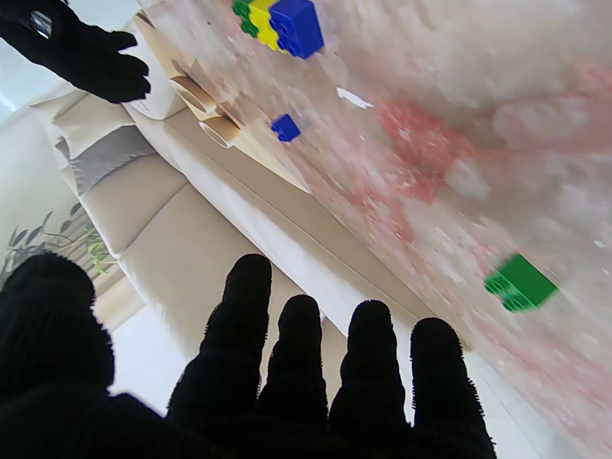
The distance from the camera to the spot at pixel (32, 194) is 74 centimetres.
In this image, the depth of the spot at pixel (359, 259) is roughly 57 centimetres.
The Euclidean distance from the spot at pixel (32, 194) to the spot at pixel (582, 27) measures 95 centimetres.
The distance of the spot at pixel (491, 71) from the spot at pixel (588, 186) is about 7 centimetres.
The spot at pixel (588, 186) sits 17 centimetres from the camera.
